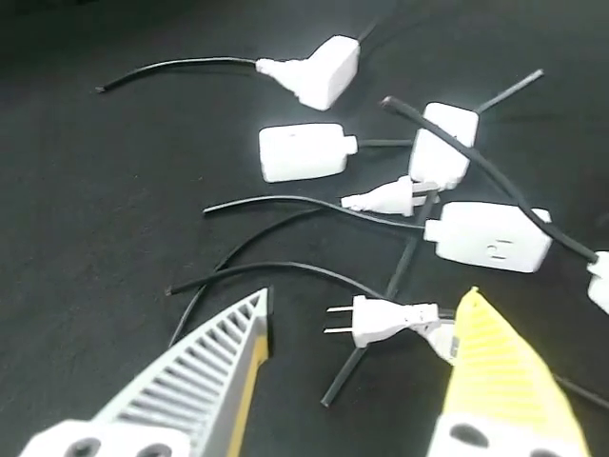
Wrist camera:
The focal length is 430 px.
Width of the small white plug at [491, 235] greater than 68 millimetres? Reply YES or NO. NO.
